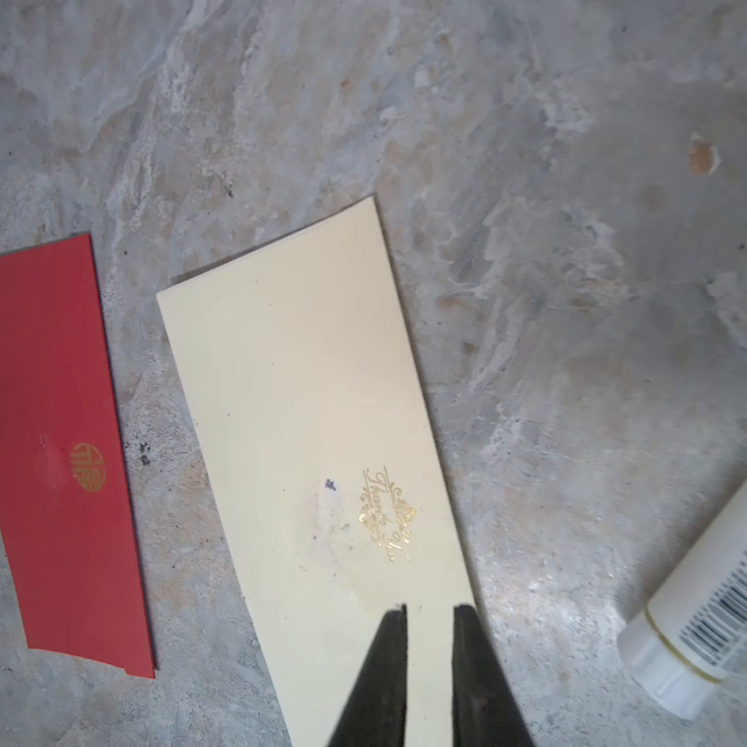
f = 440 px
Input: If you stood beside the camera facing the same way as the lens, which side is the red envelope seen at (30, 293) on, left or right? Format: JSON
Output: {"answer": "left"}
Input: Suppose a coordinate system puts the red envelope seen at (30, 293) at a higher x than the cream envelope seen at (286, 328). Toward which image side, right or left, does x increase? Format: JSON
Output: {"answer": "left"}
